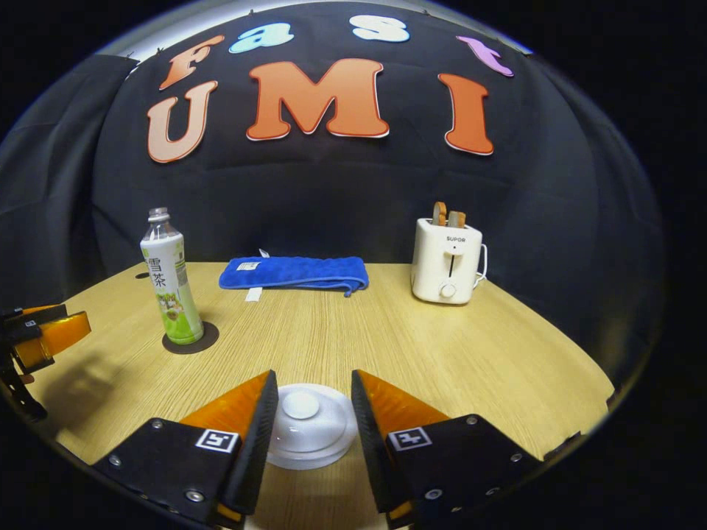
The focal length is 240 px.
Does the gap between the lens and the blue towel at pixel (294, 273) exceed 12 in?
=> yes
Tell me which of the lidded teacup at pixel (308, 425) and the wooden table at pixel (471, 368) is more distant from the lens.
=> It's the wooden table.
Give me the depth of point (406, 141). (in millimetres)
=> Somewhere near 583 mm.
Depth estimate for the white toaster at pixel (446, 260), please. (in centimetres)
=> 44.6 cm from the camera.
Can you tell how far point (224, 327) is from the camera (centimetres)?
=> Maybe 34.1 cm.
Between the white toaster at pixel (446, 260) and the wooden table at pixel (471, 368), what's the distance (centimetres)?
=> That's roughly 24.2 cm.
